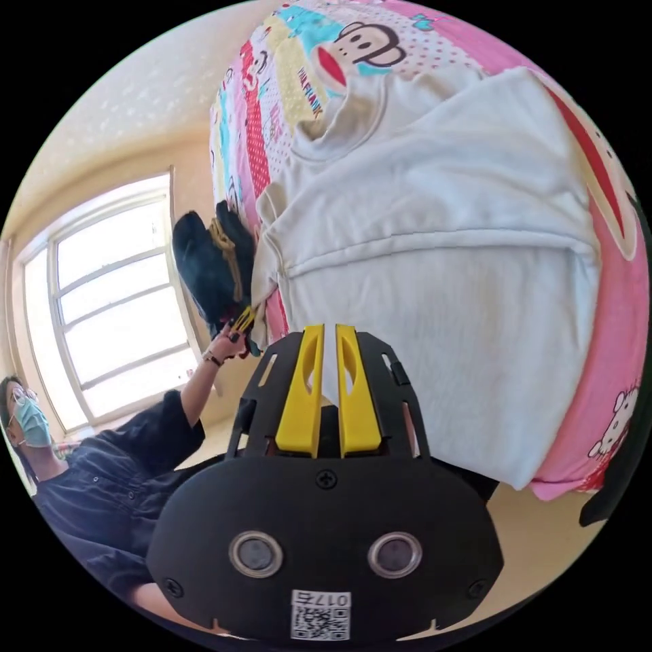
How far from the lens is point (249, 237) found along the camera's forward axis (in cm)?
48.7

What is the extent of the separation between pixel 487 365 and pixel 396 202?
6.36 inches

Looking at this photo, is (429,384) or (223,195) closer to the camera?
(429,384)

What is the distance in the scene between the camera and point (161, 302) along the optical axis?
1.063 m

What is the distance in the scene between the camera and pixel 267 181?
0.324m

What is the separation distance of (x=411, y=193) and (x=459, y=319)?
11.4 cm

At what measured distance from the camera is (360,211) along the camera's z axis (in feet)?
0.560

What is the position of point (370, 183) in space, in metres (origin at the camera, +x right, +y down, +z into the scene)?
(0.045, -0.142, 0.146)

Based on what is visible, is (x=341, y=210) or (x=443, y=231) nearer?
(x=443, y=231)

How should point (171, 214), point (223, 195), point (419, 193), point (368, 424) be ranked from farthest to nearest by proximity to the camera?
point (171, 214) > point (223, 195) > point (419, 193) > point (368, 424)

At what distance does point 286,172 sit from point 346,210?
167mm

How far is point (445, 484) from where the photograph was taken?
0.039 metres

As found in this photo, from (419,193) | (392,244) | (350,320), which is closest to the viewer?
(419,193)

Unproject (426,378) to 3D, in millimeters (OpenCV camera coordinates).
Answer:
(111, 49, 184)

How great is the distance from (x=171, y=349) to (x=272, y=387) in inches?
59.67

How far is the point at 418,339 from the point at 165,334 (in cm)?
154.8

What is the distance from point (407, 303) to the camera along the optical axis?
0.179 metres

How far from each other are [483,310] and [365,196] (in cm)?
15.0

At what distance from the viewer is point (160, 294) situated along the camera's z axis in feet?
3.452

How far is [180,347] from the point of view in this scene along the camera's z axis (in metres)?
1.169

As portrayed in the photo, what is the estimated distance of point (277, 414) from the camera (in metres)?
0.068

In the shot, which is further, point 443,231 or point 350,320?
point 350,320

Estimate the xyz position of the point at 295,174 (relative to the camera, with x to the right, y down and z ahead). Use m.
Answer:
(-0.043, -0.242, 0.231)
